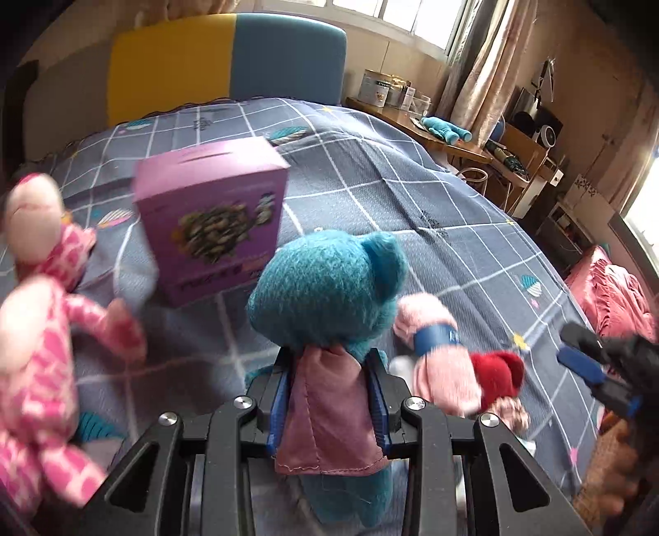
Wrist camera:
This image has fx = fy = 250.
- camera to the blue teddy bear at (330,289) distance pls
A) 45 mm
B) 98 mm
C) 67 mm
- B
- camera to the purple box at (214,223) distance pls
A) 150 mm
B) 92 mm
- A
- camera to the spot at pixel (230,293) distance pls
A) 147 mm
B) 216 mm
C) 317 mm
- B
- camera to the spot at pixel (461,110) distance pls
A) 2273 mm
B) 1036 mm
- B
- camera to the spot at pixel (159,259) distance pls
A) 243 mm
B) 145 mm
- B
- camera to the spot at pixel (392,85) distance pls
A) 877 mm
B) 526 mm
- A
